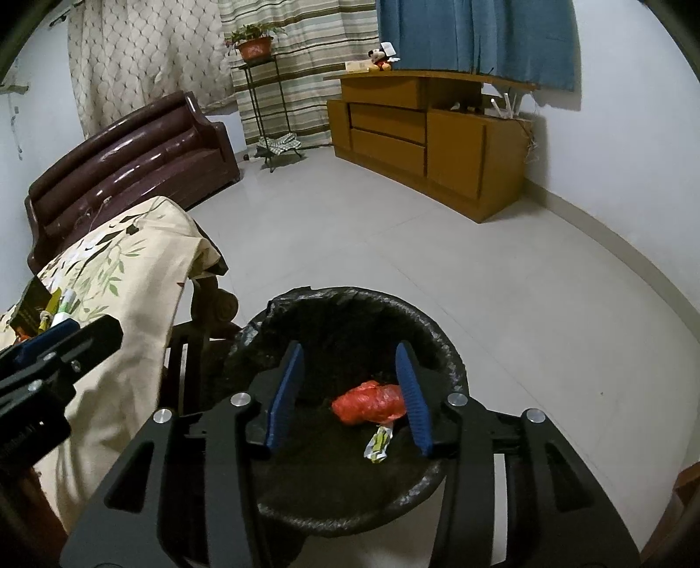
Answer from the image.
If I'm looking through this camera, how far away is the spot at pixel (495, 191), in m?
Approximately 1.103 m.
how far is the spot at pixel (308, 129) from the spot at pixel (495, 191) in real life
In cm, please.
My estimate is 170.7 cm.
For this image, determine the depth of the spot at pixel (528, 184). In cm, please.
It's about 125.7 cm away.
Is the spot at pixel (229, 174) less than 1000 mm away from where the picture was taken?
no
